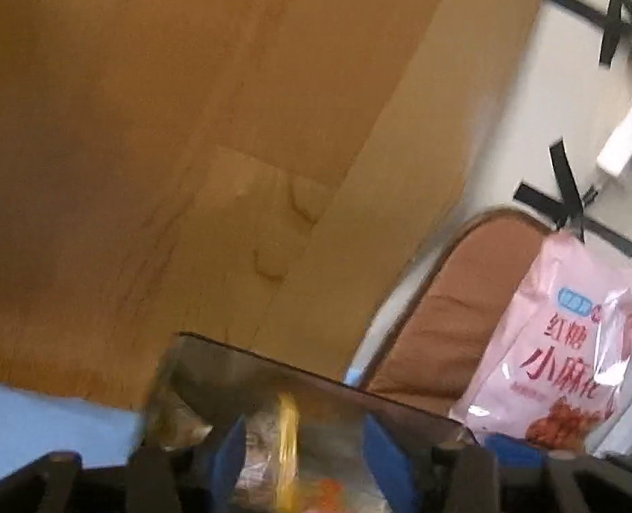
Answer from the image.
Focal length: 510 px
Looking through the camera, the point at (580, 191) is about 43 centimetres away.
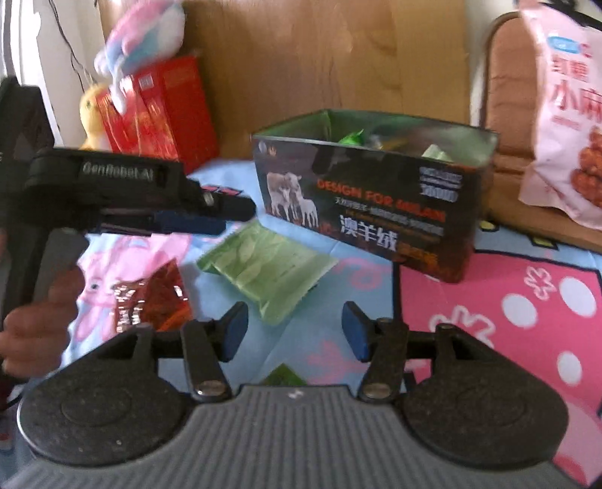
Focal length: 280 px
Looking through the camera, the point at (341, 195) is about 20 centimetres away.
